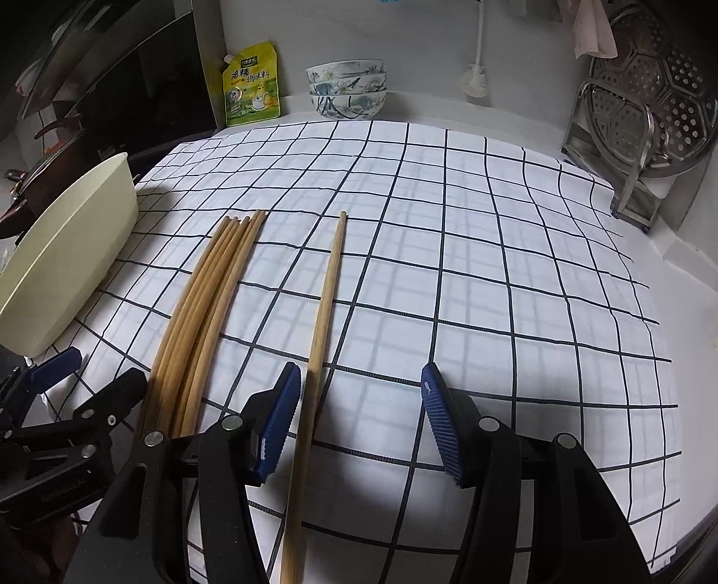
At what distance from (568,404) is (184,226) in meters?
0.329

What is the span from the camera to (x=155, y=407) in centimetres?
11.1

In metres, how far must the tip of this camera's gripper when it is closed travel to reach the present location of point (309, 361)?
0.029

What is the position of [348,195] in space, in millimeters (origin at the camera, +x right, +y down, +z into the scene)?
(-10, -96, 226)

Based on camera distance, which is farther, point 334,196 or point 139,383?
point 334,196

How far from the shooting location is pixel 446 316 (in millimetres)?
151

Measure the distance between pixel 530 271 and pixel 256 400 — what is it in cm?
18.7

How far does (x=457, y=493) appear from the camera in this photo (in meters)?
0.095

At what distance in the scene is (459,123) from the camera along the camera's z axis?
379mm

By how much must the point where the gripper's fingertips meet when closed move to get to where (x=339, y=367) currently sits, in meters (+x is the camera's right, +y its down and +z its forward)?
(-0.012, -0.006, 0.006)

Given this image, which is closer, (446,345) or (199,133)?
(446,345)

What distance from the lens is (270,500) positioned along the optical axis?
96 mm

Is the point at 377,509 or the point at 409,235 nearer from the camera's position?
the point at 377,509

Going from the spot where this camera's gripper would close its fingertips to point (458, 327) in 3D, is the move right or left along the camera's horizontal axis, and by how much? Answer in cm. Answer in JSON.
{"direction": "right", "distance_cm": 5.3}

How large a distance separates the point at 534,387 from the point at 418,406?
0.215ft

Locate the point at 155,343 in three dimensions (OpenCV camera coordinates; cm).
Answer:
(-13.4, 2.4, 14.3)

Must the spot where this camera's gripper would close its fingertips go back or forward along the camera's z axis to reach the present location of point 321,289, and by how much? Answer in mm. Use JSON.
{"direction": "forward", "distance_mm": 36}

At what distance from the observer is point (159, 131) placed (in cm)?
41.7

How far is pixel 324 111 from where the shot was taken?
324 millimetres

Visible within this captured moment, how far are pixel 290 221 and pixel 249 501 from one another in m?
0.192

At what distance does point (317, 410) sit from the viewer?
0.402 feet

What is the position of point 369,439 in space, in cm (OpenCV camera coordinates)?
(0.4, 6.0, 11.4)

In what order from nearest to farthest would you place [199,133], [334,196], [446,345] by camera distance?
[446,345]
[334,196]
[199,133]

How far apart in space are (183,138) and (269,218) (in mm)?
487

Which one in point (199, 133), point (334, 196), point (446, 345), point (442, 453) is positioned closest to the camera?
point (442, 453)

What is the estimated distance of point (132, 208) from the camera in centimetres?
21.0

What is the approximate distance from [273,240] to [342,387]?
0.122m
